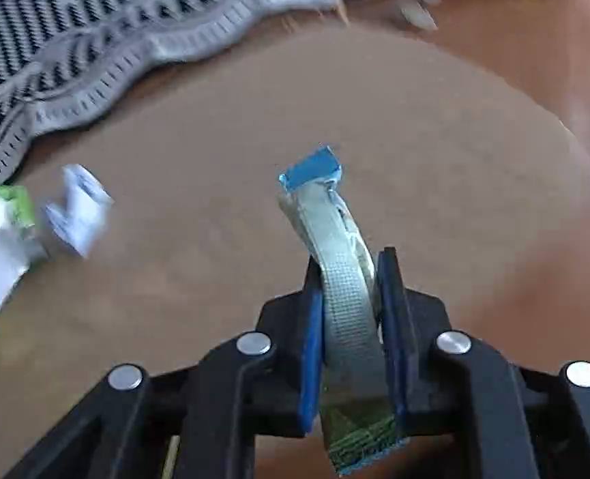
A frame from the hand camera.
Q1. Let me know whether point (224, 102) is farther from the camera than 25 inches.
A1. No.

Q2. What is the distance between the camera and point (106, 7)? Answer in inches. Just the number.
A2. 51.9

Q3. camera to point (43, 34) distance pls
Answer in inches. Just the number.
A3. 50.6

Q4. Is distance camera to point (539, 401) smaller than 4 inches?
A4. Yes.

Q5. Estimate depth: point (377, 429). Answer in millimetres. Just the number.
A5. 93

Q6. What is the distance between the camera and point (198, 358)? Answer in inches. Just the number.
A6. 10.1

